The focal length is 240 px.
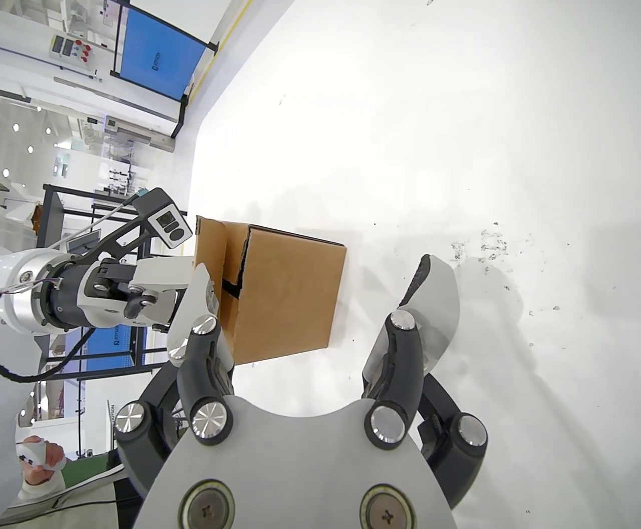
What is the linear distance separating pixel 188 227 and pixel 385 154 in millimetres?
229

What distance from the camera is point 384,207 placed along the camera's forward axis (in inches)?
6.19

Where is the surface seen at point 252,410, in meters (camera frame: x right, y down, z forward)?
(-0.015, 0.039, 0.061)

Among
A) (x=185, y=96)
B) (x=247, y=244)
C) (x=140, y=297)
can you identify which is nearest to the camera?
(x=247, y=244)

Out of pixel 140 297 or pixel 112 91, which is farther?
pixel 112 91

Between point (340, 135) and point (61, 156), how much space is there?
5.16 metres

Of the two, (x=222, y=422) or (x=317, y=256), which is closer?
(x=222, y=422)

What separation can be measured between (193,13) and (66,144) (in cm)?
283.2

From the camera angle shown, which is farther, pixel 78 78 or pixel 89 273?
pixel 78 78

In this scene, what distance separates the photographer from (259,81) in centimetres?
33.0

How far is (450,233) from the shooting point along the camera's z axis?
12.4cm

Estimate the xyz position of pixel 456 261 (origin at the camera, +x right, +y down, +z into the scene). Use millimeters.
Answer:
(74, 2, 121)

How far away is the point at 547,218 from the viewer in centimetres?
9.4

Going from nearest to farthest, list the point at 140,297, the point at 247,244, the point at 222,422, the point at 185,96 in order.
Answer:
the point at 222,422 < the point at 247,244 < the point at 140,297 < the point at 185,96

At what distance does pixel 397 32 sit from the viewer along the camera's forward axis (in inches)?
6.27

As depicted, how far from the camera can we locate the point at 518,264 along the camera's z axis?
101mm

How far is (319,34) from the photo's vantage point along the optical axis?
0.23m

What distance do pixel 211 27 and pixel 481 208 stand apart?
3747 millimetres

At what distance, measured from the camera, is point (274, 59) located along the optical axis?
0.30m

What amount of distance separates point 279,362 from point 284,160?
8.14 inches

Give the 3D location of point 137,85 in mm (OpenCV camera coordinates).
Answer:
(-2396, -2376, 3150)

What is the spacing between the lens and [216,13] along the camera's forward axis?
2.41 meters

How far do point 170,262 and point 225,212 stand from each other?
22.8cm
